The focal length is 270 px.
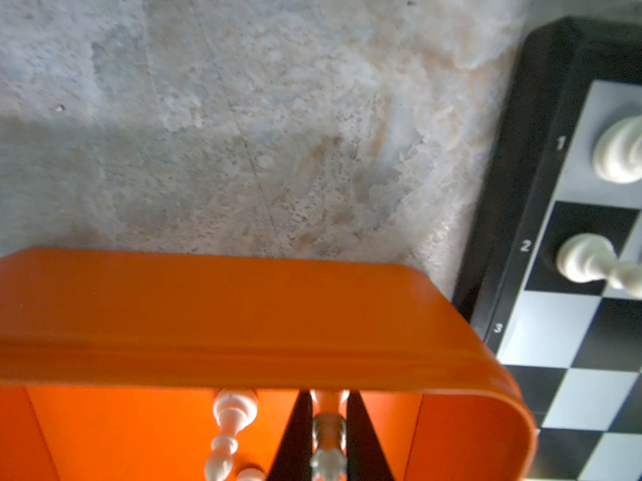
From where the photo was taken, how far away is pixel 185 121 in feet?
0.313

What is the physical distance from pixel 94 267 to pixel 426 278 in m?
0.120

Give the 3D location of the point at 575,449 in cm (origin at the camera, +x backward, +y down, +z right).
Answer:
(-12.4, 9.3, 12.2)

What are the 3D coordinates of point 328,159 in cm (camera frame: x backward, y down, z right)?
(-10.0, -2.8, 0.3)

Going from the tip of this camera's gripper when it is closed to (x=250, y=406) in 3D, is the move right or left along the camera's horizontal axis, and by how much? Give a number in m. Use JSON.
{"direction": "left", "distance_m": 0.033}

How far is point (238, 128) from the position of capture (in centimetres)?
9.6

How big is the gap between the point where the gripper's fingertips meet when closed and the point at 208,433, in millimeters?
80

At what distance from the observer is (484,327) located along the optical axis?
0.104m

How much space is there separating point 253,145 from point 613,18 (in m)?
0.125

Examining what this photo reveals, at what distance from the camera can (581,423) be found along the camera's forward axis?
0.391 ft

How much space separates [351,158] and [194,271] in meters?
0.068

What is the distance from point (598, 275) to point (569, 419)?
7.5 centimetres

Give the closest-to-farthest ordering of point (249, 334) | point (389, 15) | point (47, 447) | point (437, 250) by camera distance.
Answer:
point (249, 334) → point (389, 15) → point (437, 250) → point (47, 447)

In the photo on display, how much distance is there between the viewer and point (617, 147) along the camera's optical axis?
0.078m

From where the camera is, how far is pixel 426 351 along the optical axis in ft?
0.211

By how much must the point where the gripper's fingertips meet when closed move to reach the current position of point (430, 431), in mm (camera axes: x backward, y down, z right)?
(-26, 27, 48)

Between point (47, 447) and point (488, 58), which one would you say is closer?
point (488, 58)

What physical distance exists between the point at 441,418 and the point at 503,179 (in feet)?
0.297

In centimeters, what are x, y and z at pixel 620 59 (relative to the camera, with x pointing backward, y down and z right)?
(-7.7, -4.8, 8.5)

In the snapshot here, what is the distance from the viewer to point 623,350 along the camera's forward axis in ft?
0.351

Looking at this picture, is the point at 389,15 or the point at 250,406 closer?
the point at 389,15

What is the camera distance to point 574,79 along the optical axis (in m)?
0.078

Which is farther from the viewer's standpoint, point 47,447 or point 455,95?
point 47,447

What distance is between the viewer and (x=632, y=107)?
80 millimetres

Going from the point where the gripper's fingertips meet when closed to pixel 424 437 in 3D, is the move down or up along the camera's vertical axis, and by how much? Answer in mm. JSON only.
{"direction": "down", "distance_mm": 33}

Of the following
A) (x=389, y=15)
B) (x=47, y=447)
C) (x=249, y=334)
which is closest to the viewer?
(x=249, y=334)

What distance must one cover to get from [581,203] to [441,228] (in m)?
0.044
